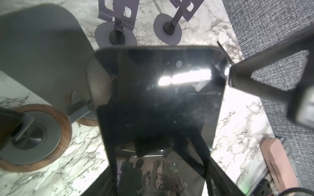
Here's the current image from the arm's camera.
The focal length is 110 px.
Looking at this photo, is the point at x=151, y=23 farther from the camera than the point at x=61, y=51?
Yes
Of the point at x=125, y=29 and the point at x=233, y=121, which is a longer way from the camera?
point at x=233, y=121
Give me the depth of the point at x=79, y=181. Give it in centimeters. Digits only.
18.3
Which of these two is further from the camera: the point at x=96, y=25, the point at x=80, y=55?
point at x=96, y=25
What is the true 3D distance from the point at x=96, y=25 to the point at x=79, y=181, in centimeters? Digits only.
27.8
